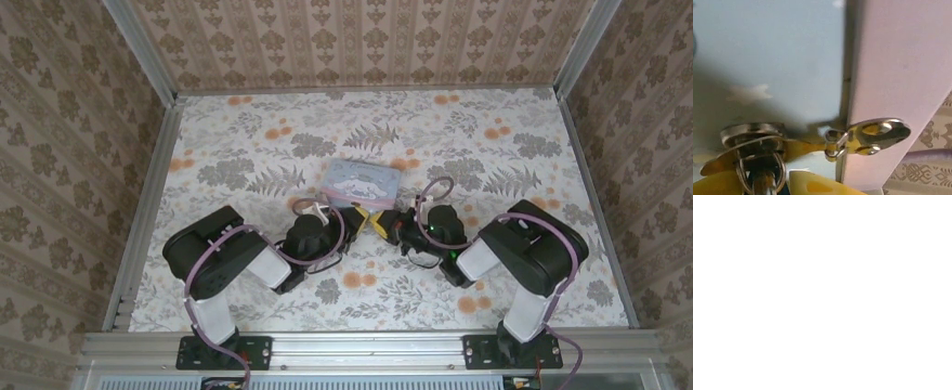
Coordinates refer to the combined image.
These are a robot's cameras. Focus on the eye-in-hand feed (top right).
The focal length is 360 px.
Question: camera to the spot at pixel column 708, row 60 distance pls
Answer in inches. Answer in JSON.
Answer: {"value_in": 1.9}

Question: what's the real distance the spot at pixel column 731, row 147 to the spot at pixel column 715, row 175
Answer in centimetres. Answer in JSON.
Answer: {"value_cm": 1.6}

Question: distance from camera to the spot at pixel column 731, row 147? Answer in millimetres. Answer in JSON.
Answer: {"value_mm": 73}

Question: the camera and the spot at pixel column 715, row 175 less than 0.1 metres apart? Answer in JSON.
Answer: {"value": true}

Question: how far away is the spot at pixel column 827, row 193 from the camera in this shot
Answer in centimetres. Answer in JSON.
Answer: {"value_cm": 8.0}

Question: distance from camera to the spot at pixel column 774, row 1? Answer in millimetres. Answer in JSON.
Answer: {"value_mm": 41}

